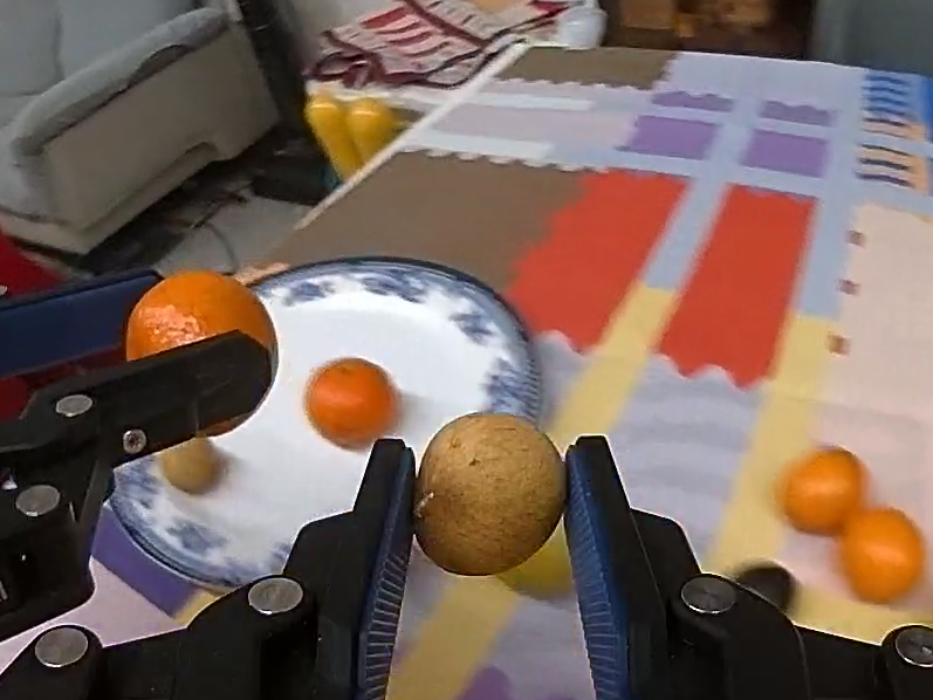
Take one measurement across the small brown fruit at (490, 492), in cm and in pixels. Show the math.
Real span ≈ 2.7 cm
Edges: (490, 413), (490, 574)
Span in the image = 574 - 413 = 161 px
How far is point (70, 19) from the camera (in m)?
2.177
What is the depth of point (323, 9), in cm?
201.3
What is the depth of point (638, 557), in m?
0.084
